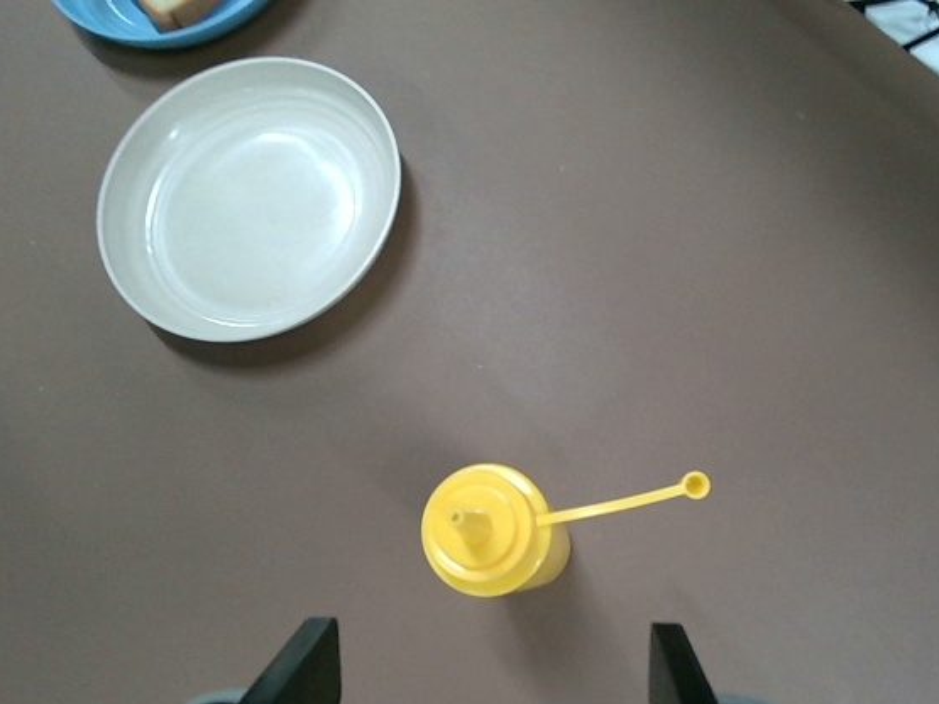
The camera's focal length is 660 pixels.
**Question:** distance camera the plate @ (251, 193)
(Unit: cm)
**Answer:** 43.1 centimeters

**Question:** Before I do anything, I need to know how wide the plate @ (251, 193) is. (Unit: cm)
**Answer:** 19.9 centimeters

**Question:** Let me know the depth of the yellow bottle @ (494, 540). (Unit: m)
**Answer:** 0.220 meters

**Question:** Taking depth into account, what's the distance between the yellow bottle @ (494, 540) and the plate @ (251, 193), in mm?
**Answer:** 333 millimeters

